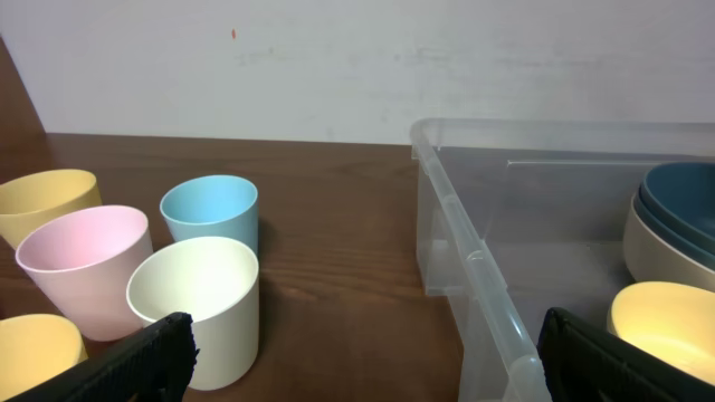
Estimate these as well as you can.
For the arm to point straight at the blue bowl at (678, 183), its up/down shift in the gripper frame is 0.064 m down.
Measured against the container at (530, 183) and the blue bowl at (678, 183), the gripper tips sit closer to the container.
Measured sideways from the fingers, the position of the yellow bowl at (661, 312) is 0.210 m to the right.
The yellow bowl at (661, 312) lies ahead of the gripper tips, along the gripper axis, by 0.120 m.
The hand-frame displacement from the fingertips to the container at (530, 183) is 0.164 m to the right, 0.066 m down and 0.251 m forward.
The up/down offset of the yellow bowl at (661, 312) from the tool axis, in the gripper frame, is 0.106 m down.
